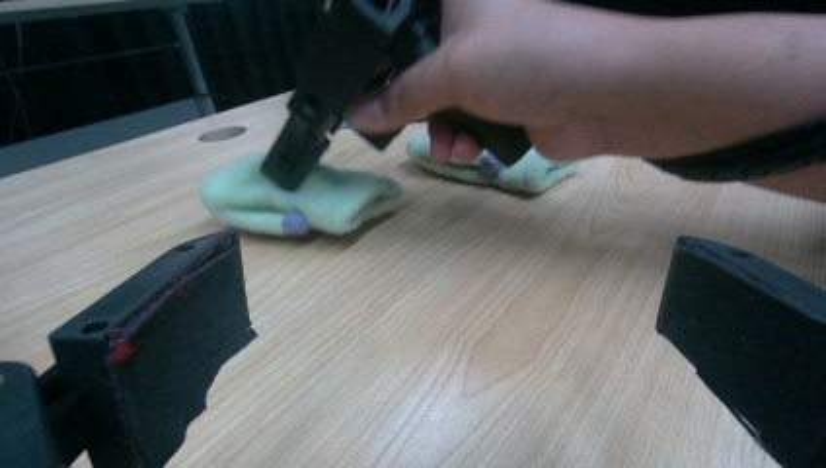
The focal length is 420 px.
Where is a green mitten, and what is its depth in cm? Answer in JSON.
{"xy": [339, 199], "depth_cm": 23.8}
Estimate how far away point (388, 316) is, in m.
0.192
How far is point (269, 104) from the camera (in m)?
0.539
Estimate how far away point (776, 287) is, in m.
0.064
